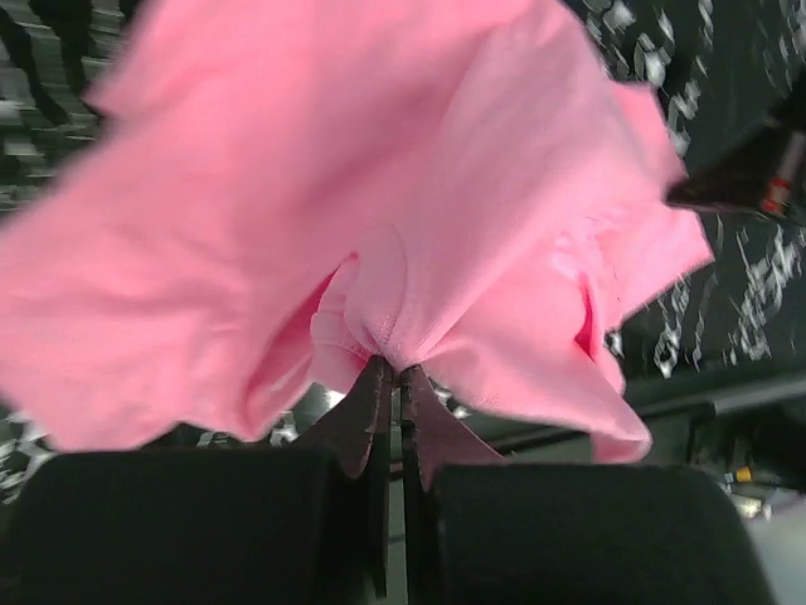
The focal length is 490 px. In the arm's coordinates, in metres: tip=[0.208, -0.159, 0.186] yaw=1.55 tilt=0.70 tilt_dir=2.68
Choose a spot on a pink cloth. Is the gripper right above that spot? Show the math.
Pink cloth: pixel (446, 151)
Where the gripper would land: (313, 280)
Gap right in the image: about 0.071 m
Gap up in the image: about 0.074 m
Image right, in the arm's axes = (cos(yaw), sin(yaw)) = (cos(1.55), sin(1.55)) = (0.021, 1.000)
Image up, in the arm's axes = (-sin(yaw), cos(yaw)) = (-1.000, 0.021)
Move = gap right * image right + gap up * image up = 0.071 * (0.021, 1.000) + 0.074 * (-1.000, 0.021) = (-0.073, 0.073) m
Target = tip + move = (0.208, -0.159) + (-0.073, 0.073) = (0.135, -0.086) m
Length of the move = sqrt((-0.073)^2 + 0.073^2) = 0.103 m
Lined up (within 0.02 m)? 0.103 >= 0.02, so no
